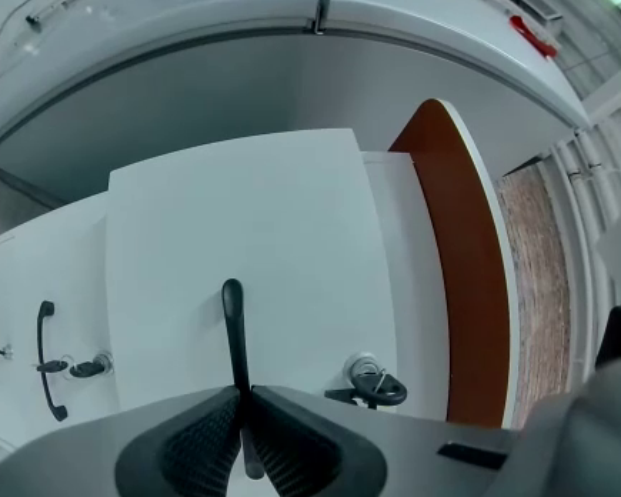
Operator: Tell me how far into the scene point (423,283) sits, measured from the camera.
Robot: Roughly 184 mm.
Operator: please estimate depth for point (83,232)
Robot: Roughly 133 mm.
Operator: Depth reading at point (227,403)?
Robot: Roughly 76 mm.
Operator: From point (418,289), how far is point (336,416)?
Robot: Roughly 143 mm.
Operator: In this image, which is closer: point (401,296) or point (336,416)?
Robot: Point (336,416).
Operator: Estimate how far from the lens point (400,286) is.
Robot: Roughly 179 mm.
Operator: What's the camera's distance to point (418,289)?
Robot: Roughly 182 mm.
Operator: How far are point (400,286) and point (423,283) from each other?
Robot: Roughly 24 mm.
